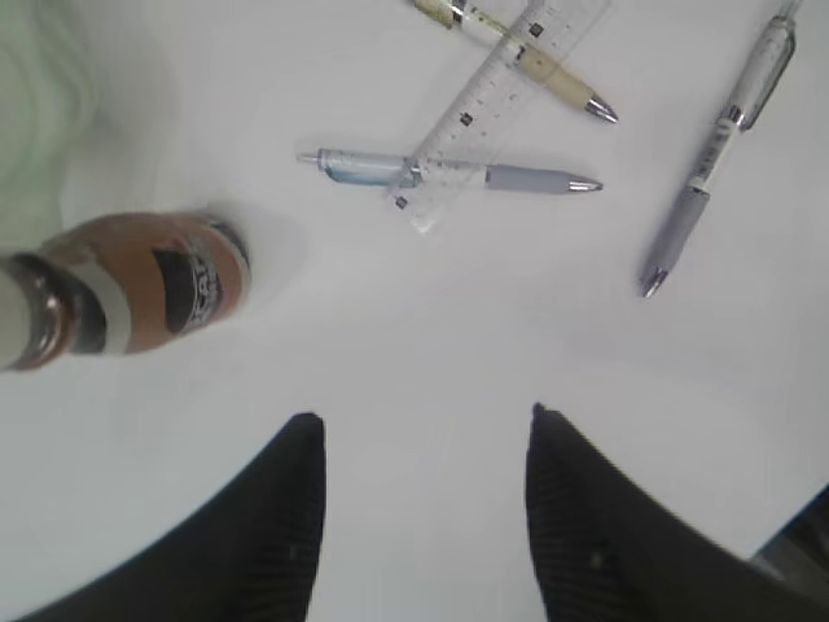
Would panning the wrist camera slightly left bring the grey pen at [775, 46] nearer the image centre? no
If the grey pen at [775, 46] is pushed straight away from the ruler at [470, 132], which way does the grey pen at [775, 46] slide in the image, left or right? right
